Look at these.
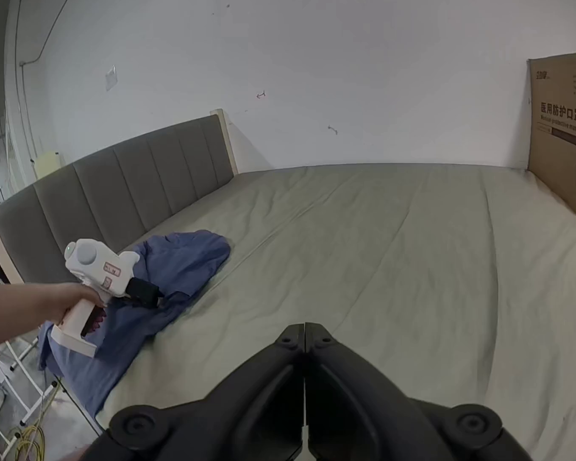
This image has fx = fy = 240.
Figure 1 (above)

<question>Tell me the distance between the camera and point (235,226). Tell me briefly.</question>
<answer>Around 27.4 inches.</answer>
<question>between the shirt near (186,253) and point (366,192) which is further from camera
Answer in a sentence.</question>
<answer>Point (366,192) is farther.</answer>
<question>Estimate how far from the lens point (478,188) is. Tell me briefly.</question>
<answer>About 23.9 inches from the camera.</answer>
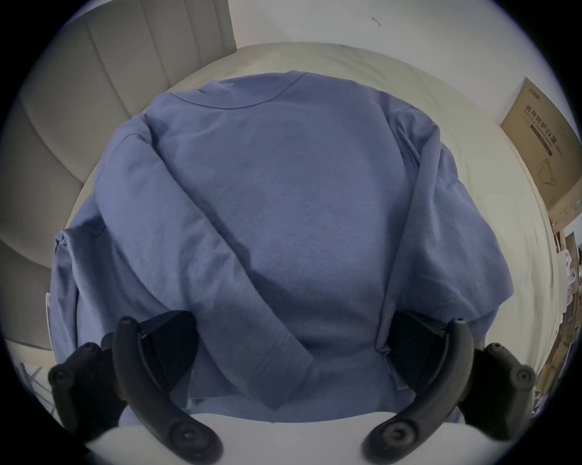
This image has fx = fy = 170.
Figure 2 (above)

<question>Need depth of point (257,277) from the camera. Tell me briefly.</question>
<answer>Estimated at 4.1 inches.</answer>
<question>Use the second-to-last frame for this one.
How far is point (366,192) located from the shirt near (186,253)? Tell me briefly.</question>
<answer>About 21.8 inches apart.</answer>
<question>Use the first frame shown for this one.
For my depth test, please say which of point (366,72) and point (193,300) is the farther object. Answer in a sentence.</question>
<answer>Point (366,72) is farther.</answer>
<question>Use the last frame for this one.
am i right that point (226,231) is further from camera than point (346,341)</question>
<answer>Yes</answer>
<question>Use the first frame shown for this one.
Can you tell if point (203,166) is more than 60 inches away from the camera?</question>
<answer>No</answer>
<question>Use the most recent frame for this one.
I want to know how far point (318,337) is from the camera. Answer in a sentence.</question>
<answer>The depth is 3.3 inches.</answer>
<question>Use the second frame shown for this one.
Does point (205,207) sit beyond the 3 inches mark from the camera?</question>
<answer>Yes</answer>
